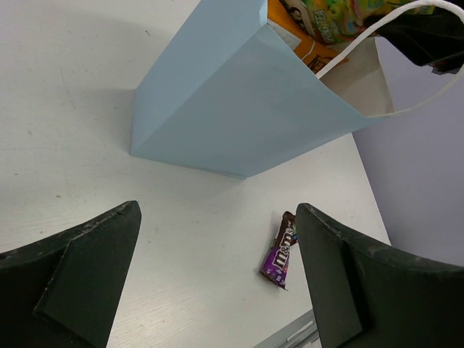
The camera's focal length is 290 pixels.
(1) Estimate the distance from the fingertips to the bag near 229,104. In cm, please.
Solution: 16 centimetres
(2) which way to nudge the arm for the purple packet, left or right
Solution: right
(3) How far is the purple packet in front of your fingers, counting only the gripper's forward direction (cm)?
Solution: 10 centimetres
